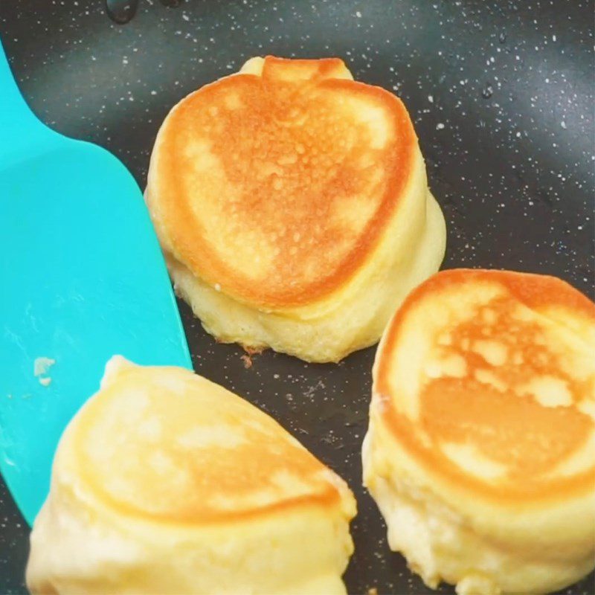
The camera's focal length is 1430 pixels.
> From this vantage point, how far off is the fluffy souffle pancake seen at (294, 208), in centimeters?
42.0
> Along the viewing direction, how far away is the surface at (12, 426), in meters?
0.393
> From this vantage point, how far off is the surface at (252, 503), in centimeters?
35.8
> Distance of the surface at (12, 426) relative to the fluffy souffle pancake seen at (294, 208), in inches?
4.0
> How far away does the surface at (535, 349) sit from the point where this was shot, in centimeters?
38.6
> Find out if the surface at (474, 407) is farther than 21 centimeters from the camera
Yes.
